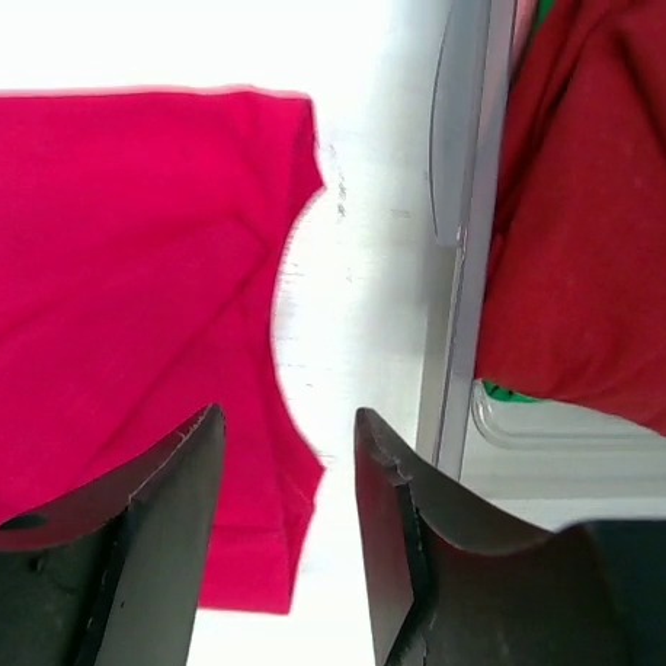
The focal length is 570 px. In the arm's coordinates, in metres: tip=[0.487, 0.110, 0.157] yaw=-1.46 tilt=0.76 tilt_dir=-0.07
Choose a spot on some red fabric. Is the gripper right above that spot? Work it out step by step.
Red fabric: at (64, 258)
Going straight down, the gripper lands at: (254, 353)
Gap right in the picture ~ -0.086 m
Gap up in the picture ~ 0.045 m
Picture right, in the arm's axes = (cos(yaw), sin(yaw)) = (cos(-1.46), sin(-1.46)) = (0.111, -0.994)
Picture up, in the arm's axes = (-sin(yaw), cos(yaw)) = (0.994, 0.111)
Move = gap right * picture right + gap up * picture up = -0.086 * (0.111, -0.994) + 0.045 * (0.994, 0.111) = (0.035, 0.090) m
Target = tip + move = (0.487, 0.110) + (0.035, 0.090) = (0.522, 0.200) m
Distance to move = sqrt(0.035**2 + 0.090**2) = 0.097 m
Lined up (within 0.02 m)? 0.097 >= 0.02, so no
